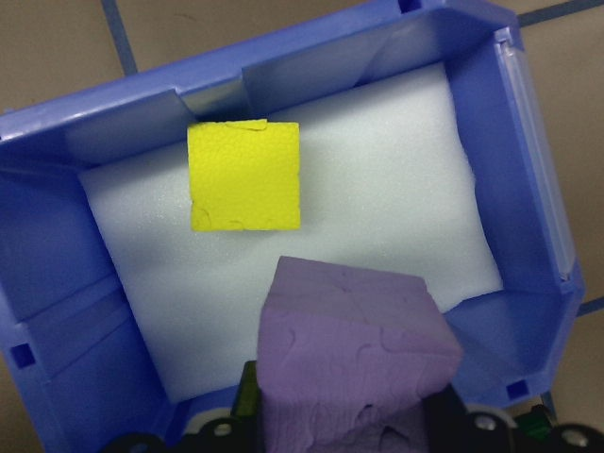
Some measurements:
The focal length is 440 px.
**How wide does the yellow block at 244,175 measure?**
0.060 metres

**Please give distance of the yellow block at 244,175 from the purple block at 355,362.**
0.139 metres

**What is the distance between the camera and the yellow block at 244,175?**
0.238 metres

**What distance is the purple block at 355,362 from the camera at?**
0.126 metres

